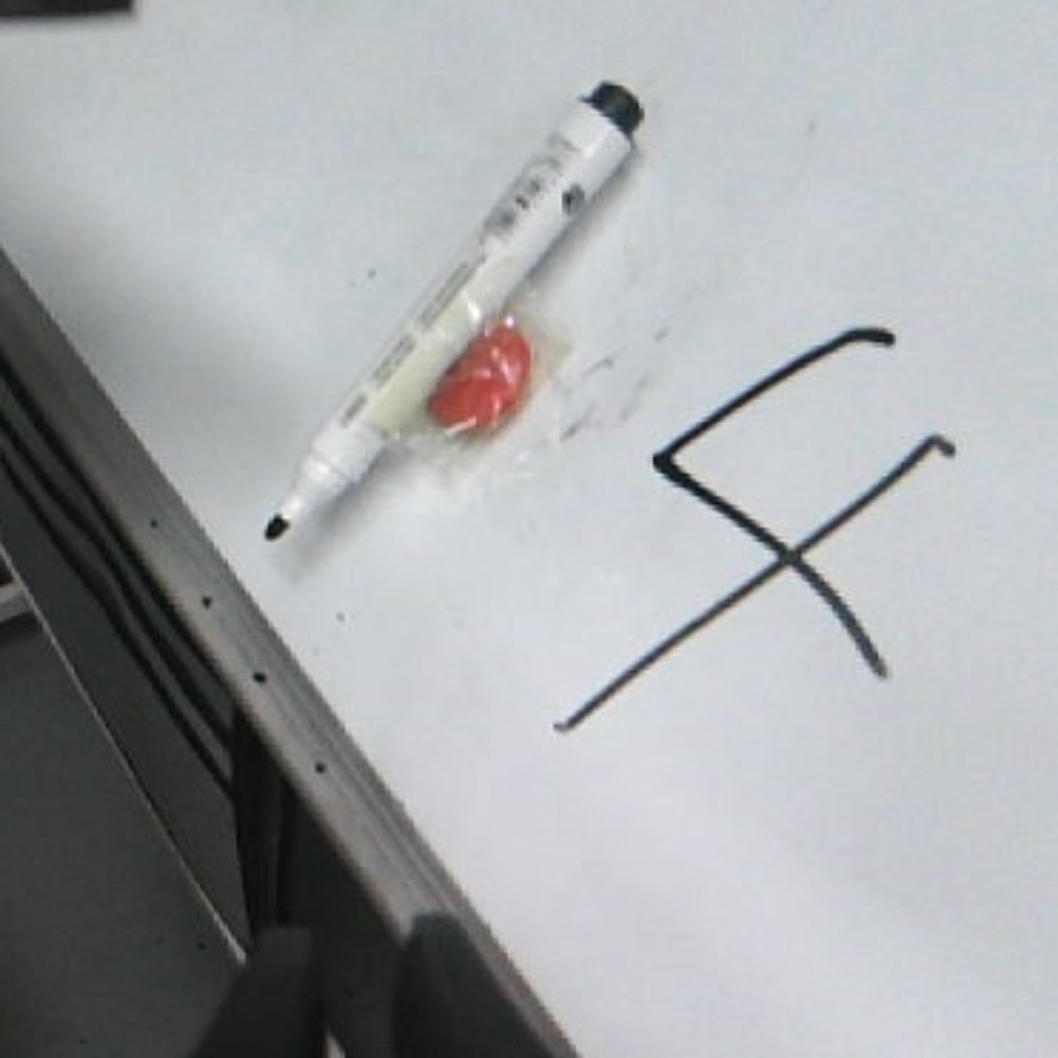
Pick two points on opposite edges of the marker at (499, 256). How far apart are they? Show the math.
True size ≈ 12.9 cm
Edge pixels: (271, 537), (631, 95)
Apparent size = √((631 − 271)² + (537 − 95)²) = 570 px
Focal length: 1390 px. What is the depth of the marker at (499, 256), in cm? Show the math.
Depth = focal length × true size ÷ apparent size = 1390 × 12.9 ÷ 570 = 31.5 cm
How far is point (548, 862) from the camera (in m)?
0.31
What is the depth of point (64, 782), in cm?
134.4
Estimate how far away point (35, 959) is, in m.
1.25
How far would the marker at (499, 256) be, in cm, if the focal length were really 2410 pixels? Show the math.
Depth = focal length × true size ÷ apparent size = 2410 × 12.9 ÷ 570 = 54.5 cm
